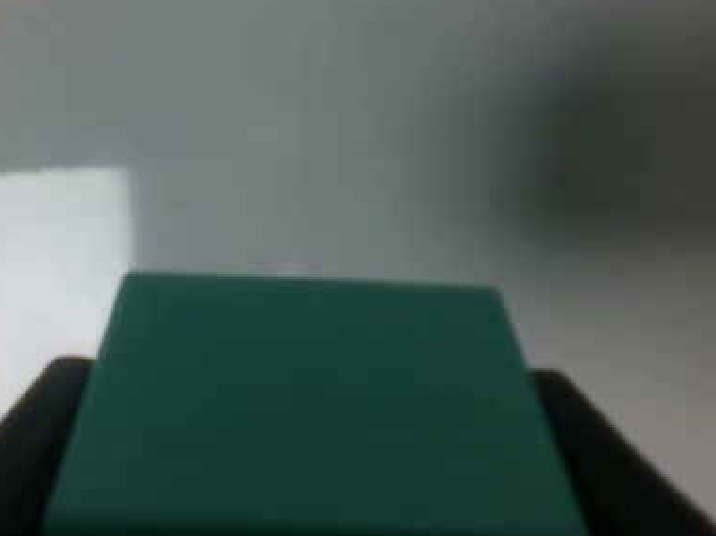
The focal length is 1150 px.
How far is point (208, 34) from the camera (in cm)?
20.4
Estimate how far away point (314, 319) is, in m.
0.115
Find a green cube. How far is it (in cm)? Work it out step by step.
Position in the image: (295, 444)
Edge pixels: (72, 441), (550, 441)
Size in the image = 550 - 72 = 478 px
True size ≈ 4.0 cm
Distance from the camera = focal length × true size / size in the image = 1150 × 4.0 / 478 = 9.6 cm
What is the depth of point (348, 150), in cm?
20.2
